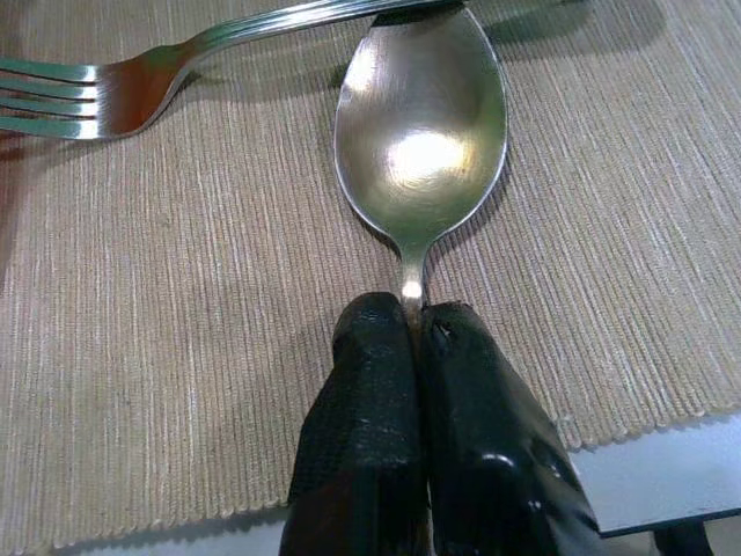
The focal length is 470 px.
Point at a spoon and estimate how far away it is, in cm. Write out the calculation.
Location: (422, 126)
Opposite edges: (334, 155), (505, 155)
Size in the image = 505 - 334 = 171 px
Physical size ~ 4.2 cm
Depth = focal length * physical size / size in the image = 470 * 4.2 / 171 = 11.5 cm
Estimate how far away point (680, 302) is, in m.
0.10
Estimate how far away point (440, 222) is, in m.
0.11
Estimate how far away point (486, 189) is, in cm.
11.3
